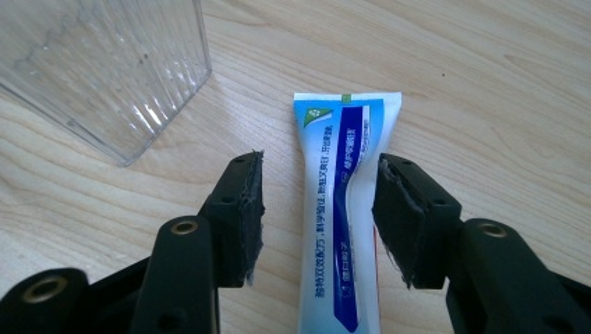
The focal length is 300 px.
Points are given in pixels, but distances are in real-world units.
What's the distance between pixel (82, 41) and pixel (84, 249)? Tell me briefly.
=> About 10 cm, straight-line.
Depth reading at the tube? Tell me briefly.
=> Roughly 13 cm.
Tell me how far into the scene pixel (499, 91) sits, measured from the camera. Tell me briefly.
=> Maybe 20 cm.
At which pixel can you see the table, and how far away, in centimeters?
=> (488, 84), 20 cm
